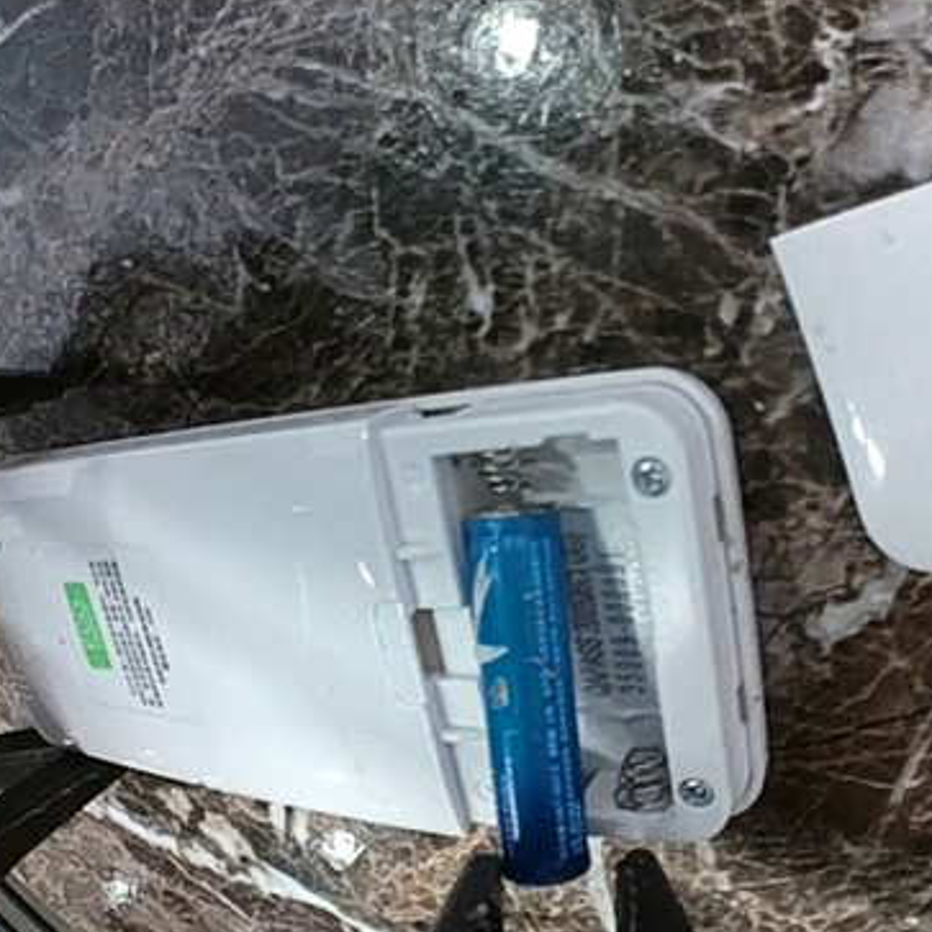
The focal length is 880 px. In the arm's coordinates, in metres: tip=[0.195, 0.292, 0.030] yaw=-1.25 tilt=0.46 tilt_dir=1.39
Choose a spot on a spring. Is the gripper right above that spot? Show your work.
Spring: pixel (645, 771)
Spot straight below the gripper: (618, 796)
Error right in the image ≈ 0.007 m
Error up in the image ≈ 0.014 m
Image right, in the arm's axes = (cos(yaw), sin(yaw)) = (cos(-1.25), sin(-1.25)) = (0.315, -0.949)
Image up, in the arm's axes = (-sin(yaw), cos(yaw)) = (0.949, 0.315)
Move = error right × image right + error up × image up = 0.007 × (0.315, -0.949) + 0.014 × (0.949, 0.315) = (0.015, -0.002) m
Goal = tip + move = (0.195, 0.292) + (0.015, -0.002) = (0.210, 0.290) m
Distance to move = √(0.015² + (-0.002)²) = 0.015 m
Lined up (within 0.02 m)? 0.015 < 0.02, so yes
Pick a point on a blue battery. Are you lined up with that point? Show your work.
Blue battery: pixel (514, 543)
Spot straight below the gripper: (618, 796)
Error right in the image ≈ -0.006 m
Error up in the image ≈ 0.041 m
Image right, in the arm's axes = (cos(yaw), sin(yaw)) = (cos(-1.25), sin(-1.25)) = (0.315, -0.949)
Image up, in the arm's axes = (-sin(yaw), cos(yaw)) = (0.949, 0.315)
Move = error right × image right + error up × image up = -0.006 × (0.315, -0.949) + 0.041 × (0.949, 0.315) = (0.037, 0.019) m
Goal = tip + move = (0.195, 0.292) + (0.037, 0.019) = (0.232, 0.311) m
Distance to move = √(0.037² + 0.019²) = 0.042 m
Lined up (within 0.02 m)? 0.042 ≥ 0.02, so no
